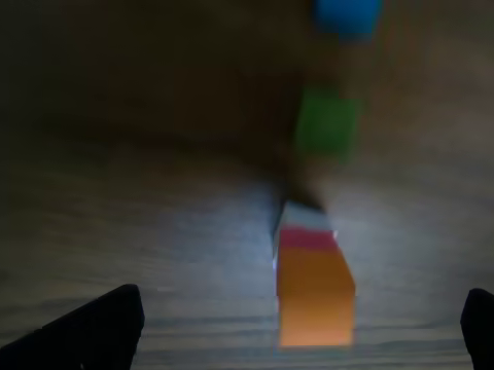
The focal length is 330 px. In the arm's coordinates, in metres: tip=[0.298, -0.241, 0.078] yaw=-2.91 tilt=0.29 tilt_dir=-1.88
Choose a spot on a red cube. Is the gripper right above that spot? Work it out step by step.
Red cube: pixel (308, 238)
Going straight down, the gripper lands at: (294, 283)
Offset right in the picture ≈ 0.009 m
Offset up in the picture ≈ 0.002 m
Picture right, in the arm's axes = (cos(yaw), sin(yaw)) = (cos(-2.91), sin(-2.91)) = (-0.973, -0.230)
Picture up, in the arm's axes = (-sin(yaw), cos(yaw)) = (0.230, -0.973)
Move = offset right × picture right + offset up × picture up = 0.009 × (-0.973, -0.230) + 0.002 × (0.230, -0.973) = (-0.008, -0.004) m
Goal = tip + move = (0.298, -0.241) + (-0.008, -0.004) = (0.290, -0.245) m
Length of the move = √((-0.008)² + (-0.004)²) = 0.009 m
Lined up (within 0.02 m)? 0.009 < 0.02, so yes
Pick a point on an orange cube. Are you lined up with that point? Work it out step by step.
Orange cube: pixel (316, 298)
Going straight down, the gripper lands at: (294, 283)
Offset right in the picture ≈ 0.007 m
Offset up in the picture ≈ -0.003 m
Picture right, in the arm's axes = (cos(yaw), sin(yaw)) = (cos(-2.91), sin(-2.91)) = (-0.973, -0.230)
Picture up, in the arm's axes = (-sin(yaw), cos(yaw)) = (0.230, -0.973)
Move = offset right × picture right + offset up × picture up = 0.007 × (-0.973, -0.230) + (-0.003) × (0.230, -0.973) = (-0.008, 0.001) m
Goal = tip + move = (0.298, -0.241) + (-0.008, 0.001) = (0.290, -0.240) m
Length of the move = √((-0.008)² + 0.001²) = 0.008 m
Lined up (within 0.02 m)? 0.008 < 0.02, so yes
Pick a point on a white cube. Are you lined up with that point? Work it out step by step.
White cube: pixel (304, 215)
Going straight down, the gripper lands at: (294, 283)
Offset right in the picture ≈ 0.009 m
Offset up in the picture ≈ 0.004 m
Picture right, in the arm's axes = (cos(yaw), sin(yaw)) = (cos(-2.91), sin(-2.91)) = (-0.973, -0.230)
Picture up, in the arm's axes = (-sin(yaw), cos(yaw)) = (0.230, -0.973)
Move = offset right × picture right + offset up × picture up = 0.009 × (-0.973, -0.230) + 0.004 × (0.230, -0.973) = (-0.008, -0.006) m
Goal = tip + move = (0.298, -0.241) + (-0.008, -0.006) = (0.290, -0.247) m
Length of the move = √((-0.008)² + (-0.006)²) = 0.010 m
Lined up (within 0.02 m)? 0.010 < 0.02, so yes
